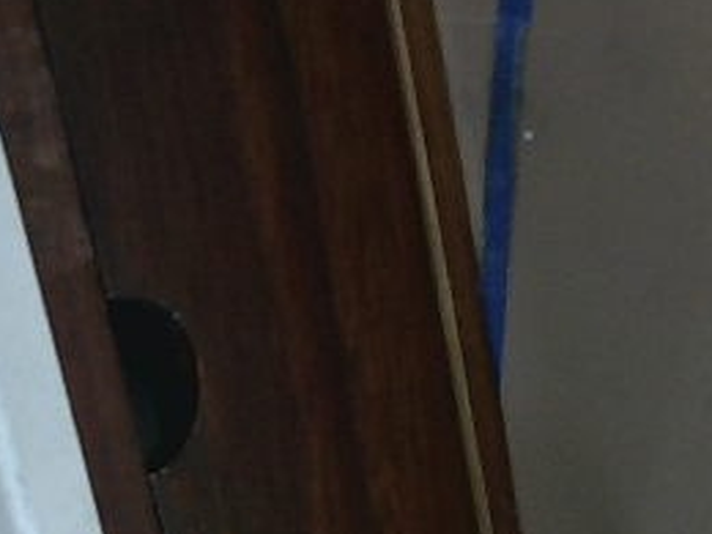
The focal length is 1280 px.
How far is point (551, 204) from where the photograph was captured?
0.315 metres

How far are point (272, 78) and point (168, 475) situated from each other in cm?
9.0

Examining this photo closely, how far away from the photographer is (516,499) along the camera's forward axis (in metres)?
0.347

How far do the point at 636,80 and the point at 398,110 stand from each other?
2.15 inches

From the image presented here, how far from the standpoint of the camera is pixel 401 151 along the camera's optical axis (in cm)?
31.3

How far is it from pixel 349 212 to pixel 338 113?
0.075 feet

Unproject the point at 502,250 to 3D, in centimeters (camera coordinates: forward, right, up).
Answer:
(32.6, 3.6, 0.4)

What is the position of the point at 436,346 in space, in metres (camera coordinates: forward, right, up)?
(0.323, 0.020, -0.020)

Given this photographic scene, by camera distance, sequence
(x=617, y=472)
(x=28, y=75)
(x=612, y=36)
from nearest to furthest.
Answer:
1. (x=28, y=75)
2. (x=612, y=36)
3. (x=617, y=472)

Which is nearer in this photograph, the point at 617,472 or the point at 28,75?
the point at 28,75

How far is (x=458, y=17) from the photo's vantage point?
316 millimetres

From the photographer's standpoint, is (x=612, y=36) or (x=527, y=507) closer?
(x=612, y=36)

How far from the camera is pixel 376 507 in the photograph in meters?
0.310

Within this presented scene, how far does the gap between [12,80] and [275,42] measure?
0.222 feet

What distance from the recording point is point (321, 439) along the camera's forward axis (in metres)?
0.298

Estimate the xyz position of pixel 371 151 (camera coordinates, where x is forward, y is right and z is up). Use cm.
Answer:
(30.7, 0.3, 2.7)

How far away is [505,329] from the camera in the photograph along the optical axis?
33.3 cm

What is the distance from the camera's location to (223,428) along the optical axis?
0.278 meters

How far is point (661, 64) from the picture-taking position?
0.941 ft

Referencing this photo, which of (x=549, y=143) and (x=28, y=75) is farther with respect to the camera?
(x=549, y=143)

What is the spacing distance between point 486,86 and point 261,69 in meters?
0.061

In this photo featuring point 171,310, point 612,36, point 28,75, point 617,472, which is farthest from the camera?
point 617,472

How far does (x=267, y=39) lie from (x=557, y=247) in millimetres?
88
